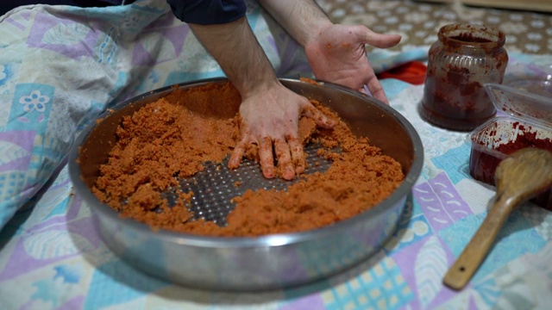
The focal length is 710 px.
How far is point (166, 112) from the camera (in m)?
1.05
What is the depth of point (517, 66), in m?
1.26
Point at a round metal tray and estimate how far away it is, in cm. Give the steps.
Pixel: (266, 249)
Opposite edges: (95, 223), (410, 187)
Apparent span = √((410 − 95)² + (223 − 187)²) = 317 px
True span ≈ 37.1 cm
Distance = focal length × true span ÷ apparent span = 710 × 37.1 ÷ 317 = 83.1 cm
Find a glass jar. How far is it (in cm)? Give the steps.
Pixel: (462, 76)
Opposite edges: (445, 127), (479, 25)
Apparent span = √((479 − 445)² + (127 − 25)²) = 108 px
True span ≈ 16.6 cm
Distance = focal length × true span ÷ apparent span = 710 × 16.6 ÷ 108 = 109.1 cm
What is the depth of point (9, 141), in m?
0.94
